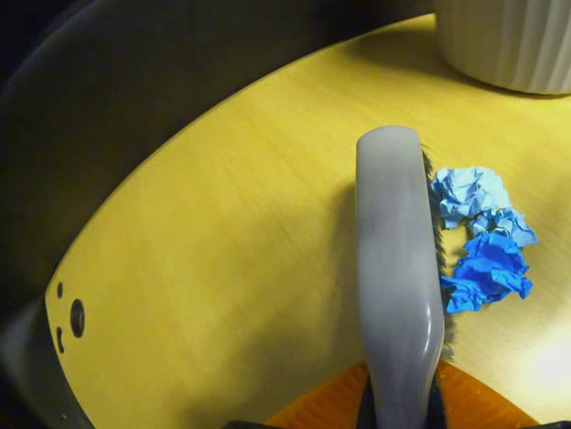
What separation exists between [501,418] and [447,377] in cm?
4.0

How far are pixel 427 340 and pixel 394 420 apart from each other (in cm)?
4.3

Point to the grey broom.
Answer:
(393, 243)

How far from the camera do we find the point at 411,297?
0.105 meters

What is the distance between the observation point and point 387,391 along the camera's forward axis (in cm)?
9.4

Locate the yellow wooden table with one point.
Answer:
[229,263]

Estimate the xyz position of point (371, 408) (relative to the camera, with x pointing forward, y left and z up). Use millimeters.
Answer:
(93, -26, -90)

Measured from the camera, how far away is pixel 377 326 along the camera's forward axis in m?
0.106

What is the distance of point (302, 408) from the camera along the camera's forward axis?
0.307 feet

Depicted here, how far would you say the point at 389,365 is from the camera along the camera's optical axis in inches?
3.86

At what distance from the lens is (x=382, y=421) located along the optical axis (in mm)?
88

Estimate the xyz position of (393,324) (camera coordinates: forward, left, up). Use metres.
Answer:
(0.104, -0.040, -0.051)

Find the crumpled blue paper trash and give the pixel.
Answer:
[482, 243]

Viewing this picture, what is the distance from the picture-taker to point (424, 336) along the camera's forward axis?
3.81 inches

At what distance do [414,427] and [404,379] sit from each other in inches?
1.03

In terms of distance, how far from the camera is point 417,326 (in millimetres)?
99
